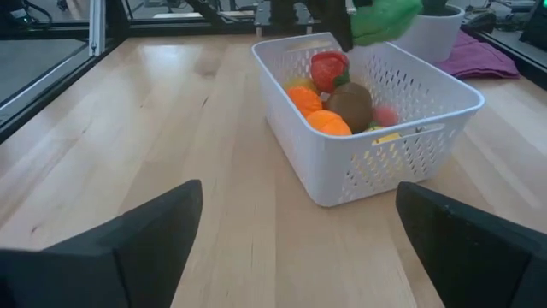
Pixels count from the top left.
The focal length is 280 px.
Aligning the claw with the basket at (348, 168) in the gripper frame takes 4.6 cm right and 2.9 cm down.
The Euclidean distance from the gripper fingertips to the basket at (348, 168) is 11.0 cm.
